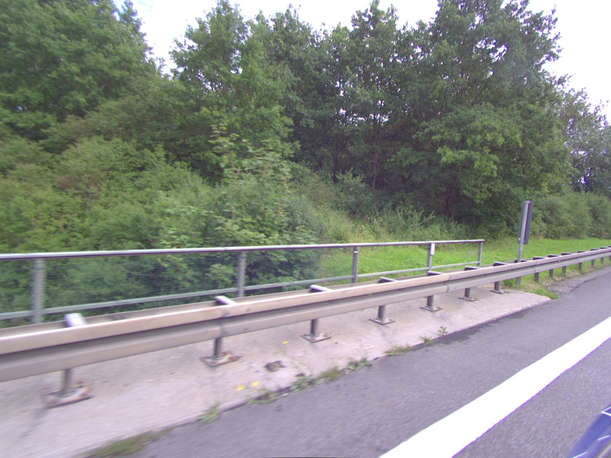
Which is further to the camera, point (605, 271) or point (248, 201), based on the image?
point (605, 271)

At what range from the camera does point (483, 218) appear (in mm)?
24288

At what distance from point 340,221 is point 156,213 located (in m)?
8.94

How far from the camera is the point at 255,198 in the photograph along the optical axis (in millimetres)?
9286

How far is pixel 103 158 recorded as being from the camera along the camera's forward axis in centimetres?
1301

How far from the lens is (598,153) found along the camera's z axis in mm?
56622

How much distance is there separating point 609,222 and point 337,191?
35.7m

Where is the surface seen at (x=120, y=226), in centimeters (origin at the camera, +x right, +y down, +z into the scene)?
(-478, -5, 982)

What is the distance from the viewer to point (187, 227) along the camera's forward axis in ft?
23.9

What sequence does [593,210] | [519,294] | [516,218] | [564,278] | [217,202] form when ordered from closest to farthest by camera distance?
1. [519,294]
2. [217,202]
3. [564,278]
4. [516,218]
5. [593,210]

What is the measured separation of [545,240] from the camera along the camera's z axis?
25829 mm

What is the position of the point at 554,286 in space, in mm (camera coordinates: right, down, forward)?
(6359, 1405, 9626)

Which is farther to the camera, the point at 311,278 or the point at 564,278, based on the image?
the point at 564,278

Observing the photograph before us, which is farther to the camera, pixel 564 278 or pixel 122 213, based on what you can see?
pixel 564 278

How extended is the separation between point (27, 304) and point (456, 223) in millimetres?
18242

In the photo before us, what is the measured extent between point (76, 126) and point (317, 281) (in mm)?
12622

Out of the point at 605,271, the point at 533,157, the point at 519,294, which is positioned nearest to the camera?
the point at 519,294

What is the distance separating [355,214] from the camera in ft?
68.1

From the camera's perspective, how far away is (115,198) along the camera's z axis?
40.3ft

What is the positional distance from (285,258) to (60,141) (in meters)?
13.4

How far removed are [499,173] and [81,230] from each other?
19540 millimetres

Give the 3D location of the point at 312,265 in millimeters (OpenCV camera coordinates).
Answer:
(199, 935, 10062)

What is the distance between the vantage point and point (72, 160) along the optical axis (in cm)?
1264
